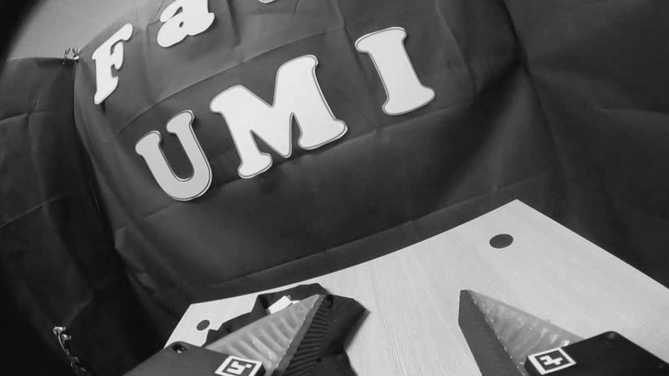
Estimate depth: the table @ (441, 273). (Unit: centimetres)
51.2 cm
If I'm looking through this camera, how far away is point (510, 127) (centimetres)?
76.1 cm
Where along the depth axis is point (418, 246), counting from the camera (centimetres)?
65.4 cm
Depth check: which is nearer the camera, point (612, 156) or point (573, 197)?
Point (612, 156)
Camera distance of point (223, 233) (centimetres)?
88.9 cm
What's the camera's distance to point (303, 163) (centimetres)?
82.5 cm
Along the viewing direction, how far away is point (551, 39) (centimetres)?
53.5 cm
